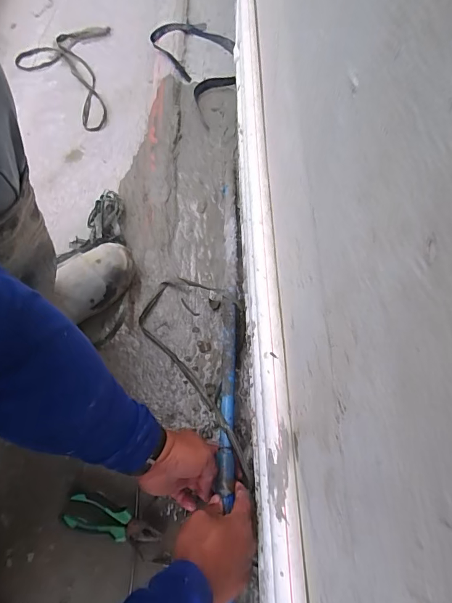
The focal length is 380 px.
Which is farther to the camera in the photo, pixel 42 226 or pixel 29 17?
pixel 29 17

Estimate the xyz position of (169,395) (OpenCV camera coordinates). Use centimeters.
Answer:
(-9.4, 15.7, 63.3)

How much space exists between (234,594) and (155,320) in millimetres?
416

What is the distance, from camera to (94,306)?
0.659m

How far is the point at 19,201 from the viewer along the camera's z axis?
0.422 m

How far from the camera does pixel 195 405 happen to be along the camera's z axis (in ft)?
2.053

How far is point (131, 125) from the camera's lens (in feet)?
2.918

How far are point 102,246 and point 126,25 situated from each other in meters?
0.749

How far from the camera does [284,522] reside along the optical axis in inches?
12.75

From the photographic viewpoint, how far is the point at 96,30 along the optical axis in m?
0.997

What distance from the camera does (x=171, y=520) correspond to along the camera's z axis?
555 mm

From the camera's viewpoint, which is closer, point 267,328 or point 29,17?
point 267,328

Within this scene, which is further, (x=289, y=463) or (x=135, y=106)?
(x=135, y=106)

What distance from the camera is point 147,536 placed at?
0.539 meters

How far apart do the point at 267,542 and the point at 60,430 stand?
0.703 ft

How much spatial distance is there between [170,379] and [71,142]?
60.9 centimetres

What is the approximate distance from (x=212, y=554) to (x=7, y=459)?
0.372 m

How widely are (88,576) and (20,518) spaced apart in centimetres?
13.2

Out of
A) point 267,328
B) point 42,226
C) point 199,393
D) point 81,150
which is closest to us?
point 267,328

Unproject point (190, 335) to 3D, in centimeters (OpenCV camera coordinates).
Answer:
(-6.4, 6.0, 67.5)

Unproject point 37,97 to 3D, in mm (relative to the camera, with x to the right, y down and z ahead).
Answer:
(-465, -503, 923)

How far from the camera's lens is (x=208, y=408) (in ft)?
2.045

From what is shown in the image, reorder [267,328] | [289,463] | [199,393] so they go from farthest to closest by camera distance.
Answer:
[199,393]
[267,328]
[289,463]
